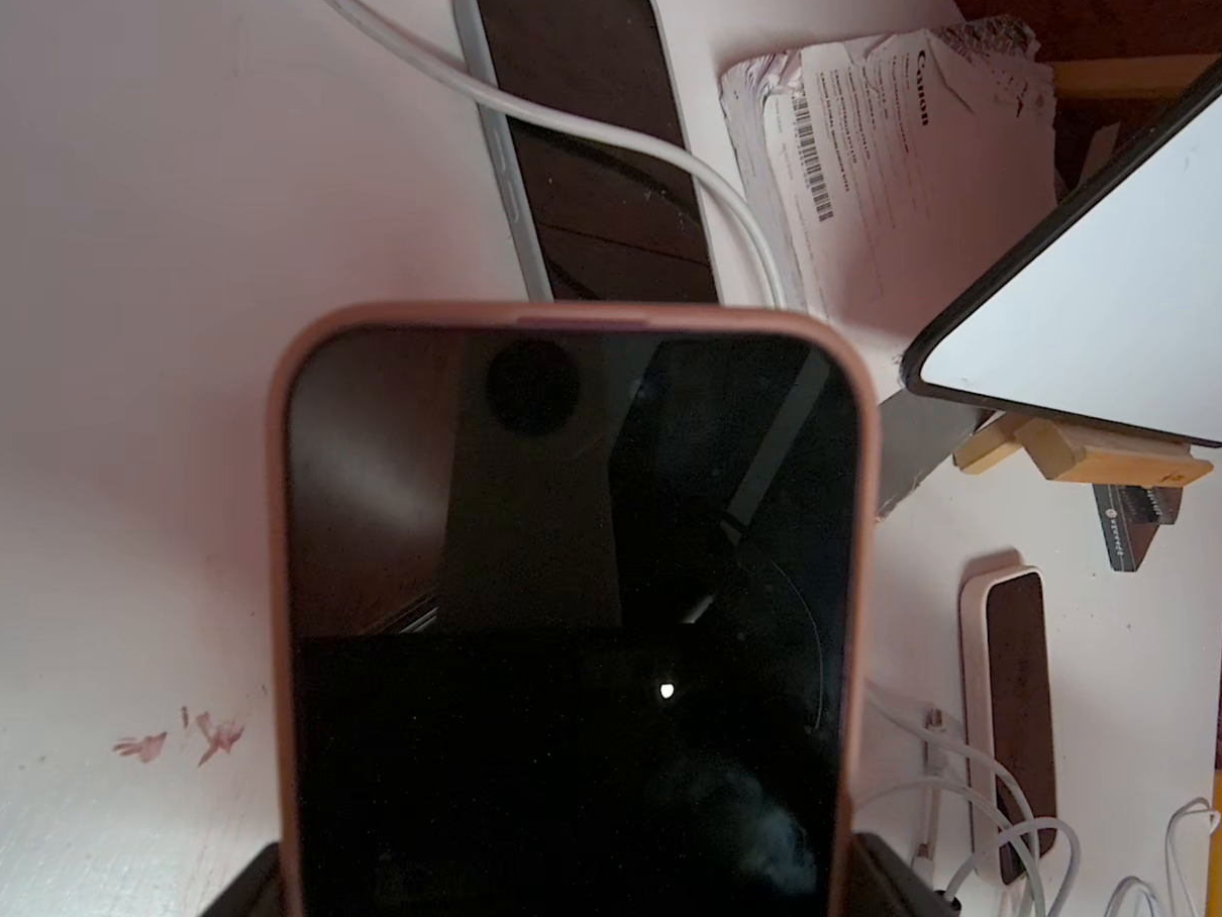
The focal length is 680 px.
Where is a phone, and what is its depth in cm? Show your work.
Pixel: (574, 495)
Edge pixels: (276, 699), (852, 699)
Size in the image = 852 - 276 = 576 px
Real size ≈ 6.9 cm
Depth = focal length * real size / size in the image = 680 * 6.9 / 576 = 8.1 cm
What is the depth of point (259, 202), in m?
0.167
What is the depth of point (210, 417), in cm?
15.8
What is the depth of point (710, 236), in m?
0.259
